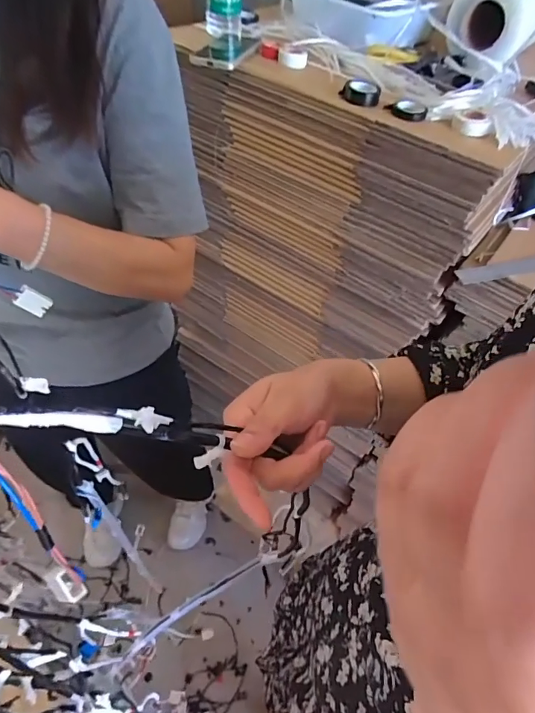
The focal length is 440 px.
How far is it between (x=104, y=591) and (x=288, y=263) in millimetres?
1045

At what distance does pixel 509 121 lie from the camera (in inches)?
24.75

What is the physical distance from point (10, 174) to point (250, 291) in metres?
0.62

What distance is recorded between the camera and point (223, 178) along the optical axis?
0.91 m

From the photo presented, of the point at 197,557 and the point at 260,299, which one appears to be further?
the point at 197,557

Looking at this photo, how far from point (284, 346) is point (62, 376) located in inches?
21.44

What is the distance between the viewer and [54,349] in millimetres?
641

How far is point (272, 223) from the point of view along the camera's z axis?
89.6 centimetres

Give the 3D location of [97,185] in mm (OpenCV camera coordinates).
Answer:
(-186, -187, 504)

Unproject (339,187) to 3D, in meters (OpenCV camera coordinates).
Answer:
(0.122, -0.283, 0.751)

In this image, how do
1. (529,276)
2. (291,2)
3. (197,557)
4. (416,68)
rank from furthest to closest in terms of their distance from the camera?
(197,557) → (291,2) → (416,68) → (529,276)

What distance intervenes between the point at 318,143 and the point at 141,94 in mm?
351

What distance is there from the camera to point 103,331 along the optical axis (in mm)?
646

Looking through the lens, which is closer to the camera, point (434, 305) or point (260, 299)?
point (434, 305)

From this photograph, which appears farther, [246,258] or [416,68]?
[246,258]

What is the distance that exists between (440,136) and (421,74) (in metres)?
0.20

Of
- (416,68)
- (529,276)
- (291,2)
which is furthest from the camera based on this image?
(291,2)

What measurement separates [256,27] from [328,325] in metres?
0.58

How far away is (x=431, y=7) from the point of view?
82.2cm

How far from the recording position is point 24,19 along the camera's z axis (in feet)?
1.39

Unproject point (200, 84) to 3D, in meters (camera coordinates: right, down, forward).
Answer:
(-0.117, -0.478, 0.812)

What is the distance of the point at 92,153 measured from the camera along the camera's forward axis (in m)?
0.48

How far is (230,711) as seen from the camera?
108.4 cm
